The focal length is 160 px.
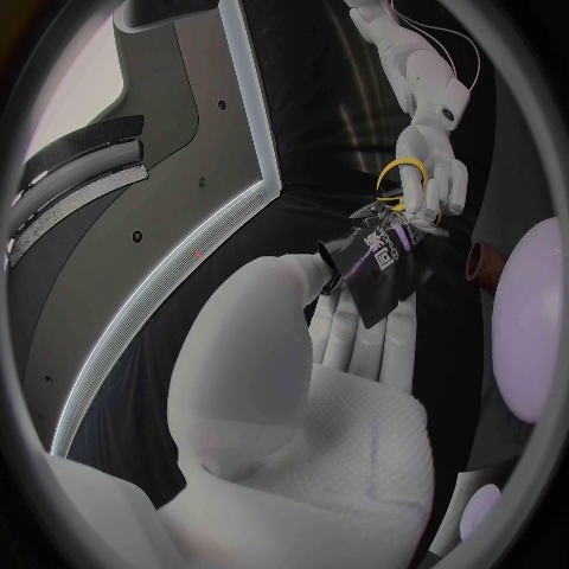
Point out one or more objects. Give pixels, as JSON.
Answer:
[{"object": "packet", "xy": [383, 253]}]

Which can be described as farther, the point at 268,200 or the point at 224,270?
the point at 268,200

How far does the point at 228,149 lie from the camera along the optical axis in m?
1.102

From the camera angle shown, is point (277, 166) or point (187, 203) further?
point (277, 166)

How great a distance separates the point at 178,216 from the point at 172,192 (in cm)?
15.6

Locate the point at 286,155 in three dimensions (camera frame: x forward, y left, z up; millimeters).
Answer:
(1370, -6, 1002)

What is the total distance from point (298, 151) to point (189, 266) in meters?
1.252

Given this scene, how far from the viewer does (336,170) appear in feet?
3.806

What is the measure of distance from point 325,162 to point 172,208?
1.258 meters

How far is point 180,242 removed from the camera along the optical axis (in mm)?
1119

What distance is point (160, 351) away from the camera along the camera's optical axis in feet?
2.765

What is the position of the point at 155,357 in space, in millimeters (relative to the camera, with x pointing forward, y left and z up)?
(828, 875, -394)

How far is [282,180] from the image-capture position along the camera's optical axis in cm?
157.6

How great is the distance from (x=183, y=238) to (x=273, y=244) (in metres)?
0.744

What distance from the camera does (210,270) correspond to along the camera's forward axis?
1.180 metres

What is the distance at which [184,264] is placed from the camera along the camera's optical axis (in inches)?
45.64

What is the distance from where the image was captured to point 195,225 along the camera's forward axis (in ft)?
3.817
